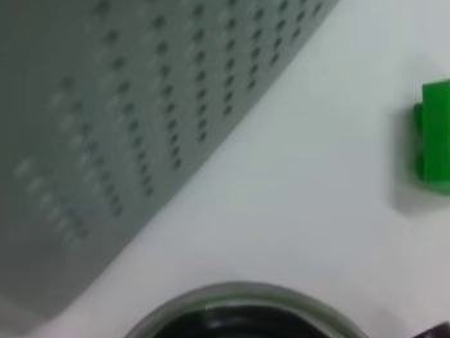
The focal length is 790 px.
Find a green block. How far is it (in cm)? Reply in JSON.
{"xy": [444, 112], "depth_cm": 23.8}
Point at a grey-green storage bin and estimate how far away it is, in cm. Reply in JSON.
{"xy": [18, 14], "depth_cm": 9.5}
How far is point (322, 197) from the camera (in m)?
0.242
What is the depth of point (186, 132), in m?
0.193
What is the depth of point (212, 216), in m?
0.241
